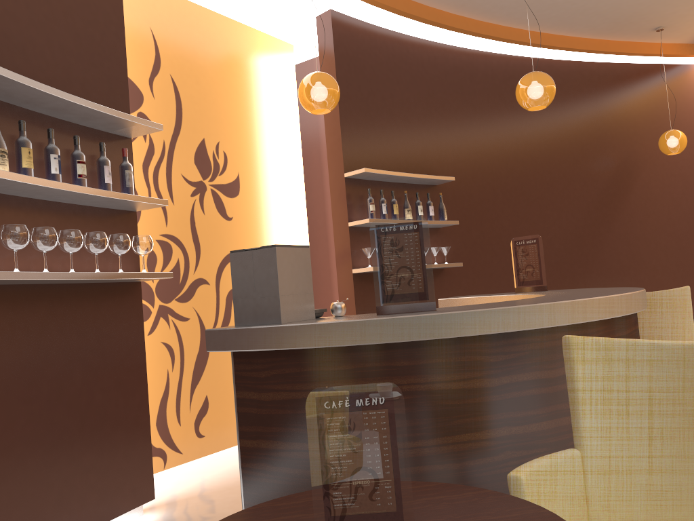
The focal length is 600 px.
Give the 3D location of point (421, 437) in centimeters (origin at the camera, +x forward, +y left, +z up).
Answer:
(236, -29, -69)

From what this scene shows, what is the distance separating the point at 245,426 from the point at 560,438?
1320 millimetres

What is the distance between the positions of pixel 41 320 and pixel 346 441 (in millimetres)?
2239

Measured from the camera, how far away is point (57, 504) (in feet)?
9.57

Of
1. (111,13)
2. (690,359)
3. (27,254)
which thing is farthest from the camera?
(111,13)

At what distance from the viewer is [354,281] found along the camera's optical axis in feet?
17.6

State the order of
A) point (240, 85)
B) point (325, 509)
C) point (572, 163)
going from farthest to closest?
point (572, 163) > point (240, 85) > point (325, 509)

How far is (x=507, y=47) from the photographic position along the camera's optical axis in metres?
6.95

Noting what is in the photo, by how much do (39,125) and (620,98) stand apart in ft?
22.4

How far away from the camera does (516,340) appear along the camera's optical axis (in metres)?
2.45

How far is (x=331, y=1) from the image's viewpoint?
5.51m

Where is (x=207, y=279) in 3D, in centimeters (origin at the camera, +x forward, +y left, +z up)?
(500, 116, -16)

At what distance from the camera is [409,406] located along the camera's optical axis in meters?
2.37

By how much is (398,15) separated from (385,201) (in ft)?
6.28

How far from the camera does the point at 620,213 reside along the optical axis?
740 centimetres

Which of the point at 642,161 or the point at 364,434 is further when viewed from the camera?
the point at 642,161

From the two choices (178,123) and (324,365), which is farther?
(178,123)

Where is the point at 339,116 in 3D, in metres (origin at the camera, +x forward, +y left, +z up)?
(5.44, 0.06, 1.30)

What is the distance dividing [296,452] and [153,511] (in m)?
1.66

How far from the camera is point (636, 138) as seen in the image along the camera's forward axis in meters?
7.55

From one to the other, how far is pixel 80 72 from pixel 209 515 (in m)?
2.60

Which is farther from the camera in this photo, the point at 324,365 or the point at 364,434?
the point at 324,365

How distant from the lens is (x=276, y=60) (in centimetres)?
597
